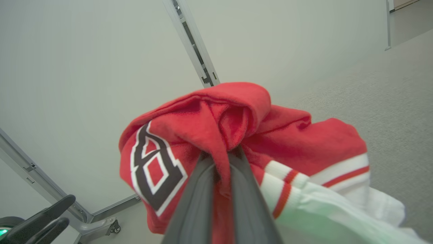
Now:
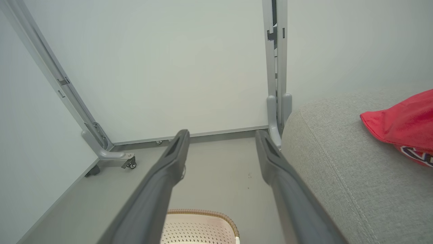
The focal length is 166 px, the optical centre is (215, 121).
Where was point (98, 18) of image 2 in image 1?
[56, 103]
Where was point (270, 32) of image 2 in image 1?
[204, 77]
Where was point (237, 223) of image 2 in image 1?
out of view
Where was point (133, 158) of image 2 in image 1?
[115, 221]
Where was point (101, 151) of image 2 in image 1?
[81, 226]
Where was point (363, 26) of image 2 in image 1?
[268, 55]
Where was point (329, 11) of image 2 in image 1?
[240, 52]
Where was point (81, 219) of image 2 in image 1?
out of view
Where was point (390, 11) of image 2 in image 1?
[282, 40]
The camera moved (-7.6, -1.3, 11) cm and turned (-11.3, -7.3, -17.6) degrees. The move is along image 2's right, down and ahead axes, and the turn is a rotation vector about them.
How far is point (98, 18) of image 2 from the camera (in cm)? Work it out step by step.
Same point in image 1: (56, 103)
Lens distortion: too large to triangulate
Estimated depth ≈ 64.3 cm
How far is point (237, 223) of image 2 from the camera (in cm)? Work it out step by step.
Same point in image 1: out of view, so can't triangulate
Estimated depth ≈ 53.2 cm
